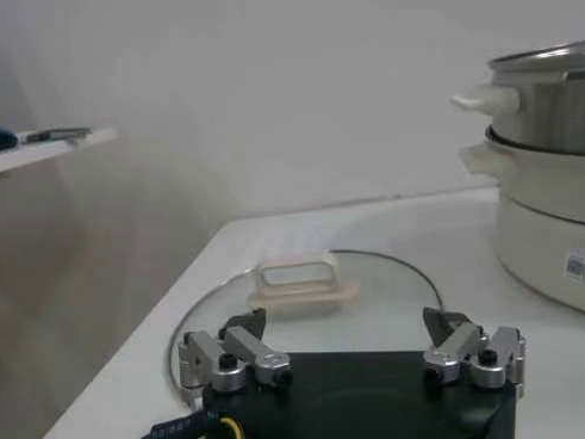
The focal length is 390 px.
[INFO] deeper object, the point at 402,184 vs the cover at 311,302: the point at 402,184
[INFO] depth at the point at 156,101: 70.7 cm
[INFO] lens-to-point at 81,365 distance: 96.2 cm
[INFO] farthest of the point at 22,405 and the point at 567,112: the point at 22,405
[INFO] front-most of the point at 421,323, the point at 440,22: the point at 421,323
